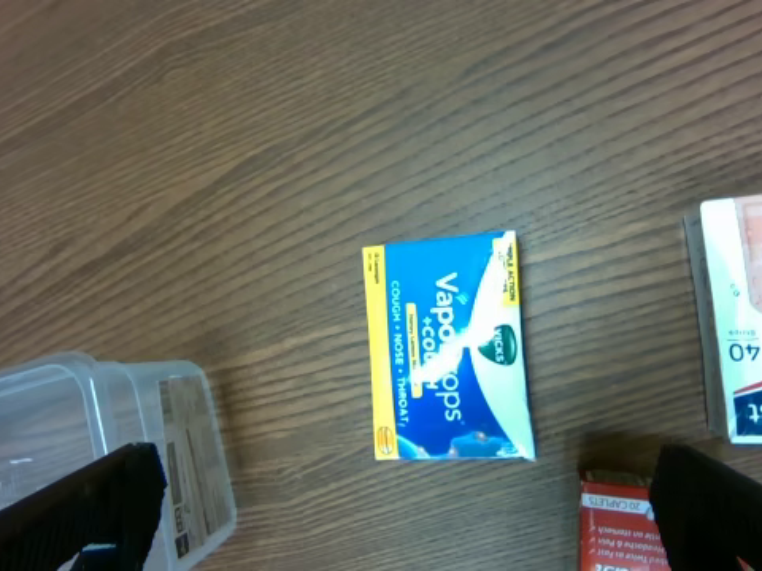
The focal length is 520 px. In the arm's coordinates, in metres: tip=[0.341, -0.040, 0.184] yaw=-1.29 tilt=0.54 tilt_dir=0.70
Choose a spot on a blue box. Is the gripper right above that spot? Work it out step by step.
Blue box: at (445, 351)
Where the gripper would land: (480, 374)
Gap right in the image ≈ -0.018 m
Gap up in the image ≈ 0.011 m
Image right, in the arm's axes = (cos(yaw), sin(yaw)) = (cos(-1.29), sin(-1.29)) = (0.277, -0.961)
Image up, in the arm's axes = (-sin(yaw), cos(yaw)) = (0.961, 0.277)
Move = gap right × image right + gap up × image up = -0.018 × (0.277, -0.961) + 0.011 × (0.961, 0.277) = (0.006, 0.020) m
Target = tip + move = (0.341, -0.040) + (0.006, 0.020) = (0.347, -0.020) m
Length of the move = √(0.006² + 0.020²) = 0.021 m
Lined up (within 0.02 m)? 0.021 ≥ 0.02, so no
